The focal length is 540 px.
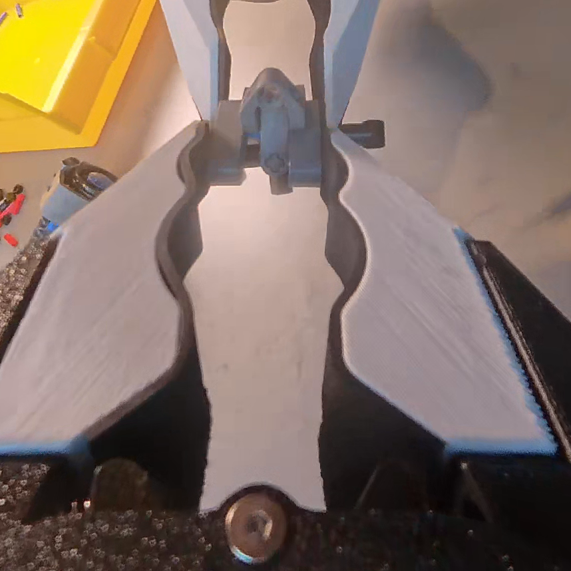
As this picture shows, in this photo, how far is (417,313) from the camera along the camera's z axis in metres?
0.083

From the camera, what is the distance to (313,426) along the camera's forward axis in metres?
0.230

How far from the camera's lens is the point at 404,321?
8.2 cm

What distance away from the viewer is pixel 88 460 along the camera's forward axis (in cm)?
6.7

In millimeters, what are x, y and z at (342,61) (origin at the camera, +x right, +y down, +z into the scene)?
(16, -65, 146)

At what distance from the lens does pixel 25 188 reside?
0.401m

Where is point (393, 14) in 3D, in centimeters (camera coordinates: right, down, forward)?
(5.9, -14.9, 27.2)

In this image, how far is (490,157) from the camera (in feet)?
0.733

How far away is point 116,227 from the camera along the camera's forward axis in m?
0.097

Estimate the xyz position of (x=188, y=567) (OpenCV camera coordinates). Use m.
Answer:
(-0.009, 0.025, 0.055)

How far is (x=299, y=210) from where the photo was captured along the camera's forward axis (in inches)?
10.44

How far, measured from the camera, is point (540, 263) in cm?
20.3
